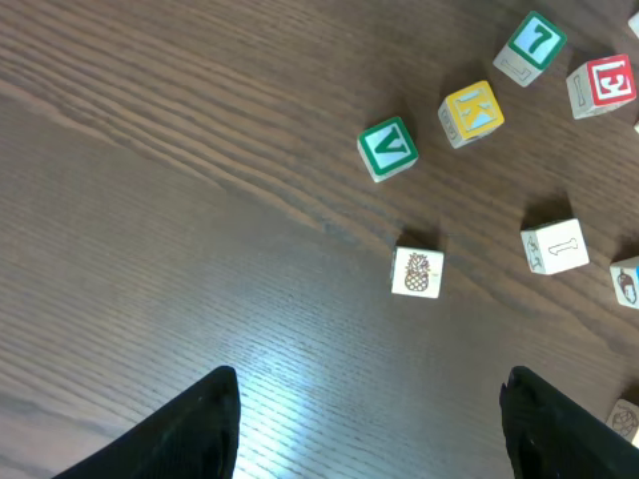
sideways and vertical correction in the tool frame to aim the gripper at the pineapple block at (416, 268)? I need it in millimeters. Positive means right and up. 31, -65
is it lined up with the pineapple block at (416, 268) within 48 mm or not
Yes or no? No.
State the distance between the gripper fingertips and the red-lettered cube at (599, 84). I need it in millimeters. 274
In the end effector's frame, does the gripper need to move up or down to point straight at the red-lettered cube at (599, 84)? up
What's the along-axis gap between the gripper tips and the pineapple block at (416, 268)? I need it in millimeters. 169
